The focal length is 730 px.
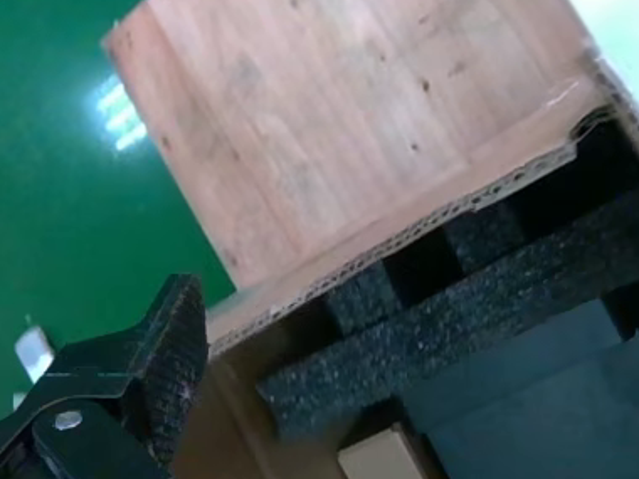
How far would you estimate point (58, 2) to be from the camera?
399 millimetres

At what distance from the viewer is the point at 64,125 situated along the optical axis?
1.338ft

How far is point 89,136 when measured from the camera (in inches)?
15.91

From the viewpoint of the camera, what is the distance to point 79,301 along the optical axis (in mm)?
421

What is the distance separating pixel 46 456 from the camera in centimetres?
10.4

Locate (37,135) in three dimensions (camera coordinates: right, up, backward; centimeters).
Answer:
(-15.3, 5.7, -41.4)

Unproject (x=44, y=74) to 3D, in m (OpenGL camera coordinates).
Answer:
(-0.147, 0.089, -0.408)

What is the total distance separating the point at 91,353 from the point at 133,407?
1.5 cm

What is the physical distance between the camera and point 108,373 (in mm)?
122

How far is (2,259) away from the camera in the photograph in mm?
433

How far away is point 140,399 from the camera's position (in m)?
0.121

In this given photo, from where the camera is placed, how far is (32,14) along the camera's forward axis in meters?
0.405

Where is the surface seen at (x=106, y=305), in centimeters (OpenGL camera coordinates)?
(-11.7, -3.7, -41.6)
